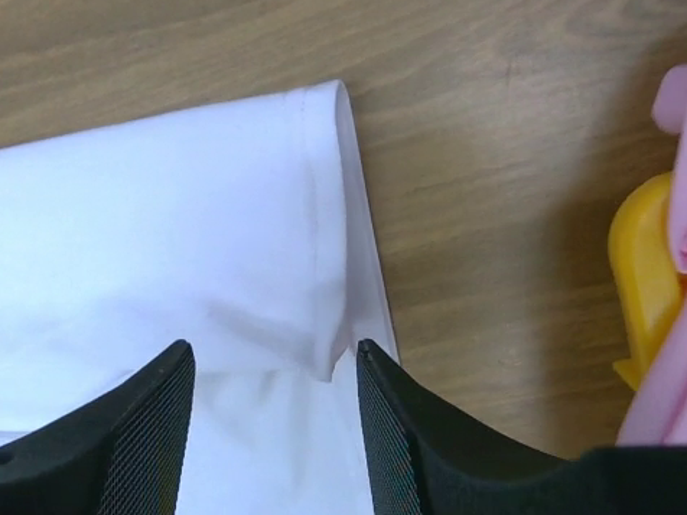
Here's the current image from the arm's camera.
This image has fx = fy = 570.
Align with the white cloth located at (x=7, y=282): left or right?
It's left for the white cloth located at (x=7, y=282).
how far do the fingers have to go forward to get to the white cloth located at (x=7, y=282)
Approximately 8 centimeters.
